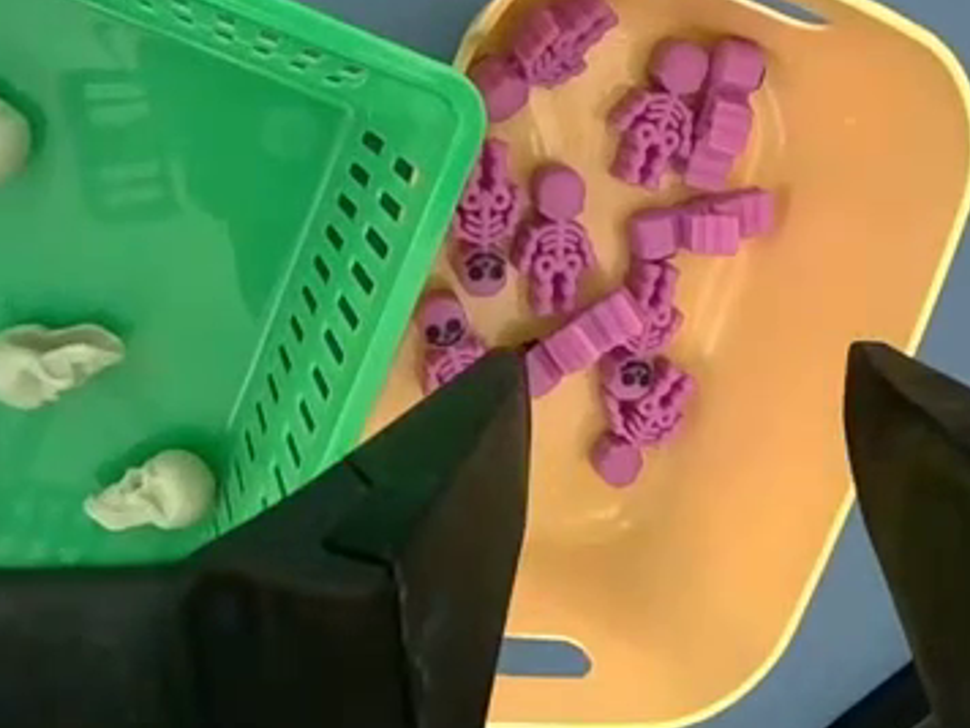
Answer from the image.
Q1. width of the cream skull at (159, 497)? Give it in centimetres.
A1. about 1.4 cm

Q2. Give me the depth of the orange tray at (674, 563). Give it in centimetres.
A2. about 22.1 cm

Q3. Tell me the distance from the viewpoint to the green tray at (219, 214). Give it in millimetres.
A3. about 185 mm

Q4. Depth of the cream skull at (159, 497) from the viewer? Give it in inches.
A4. about 7.2 in

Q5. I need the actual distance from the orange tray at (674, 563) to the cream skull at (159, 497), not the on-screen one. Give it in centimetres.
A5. about 11.9 cm

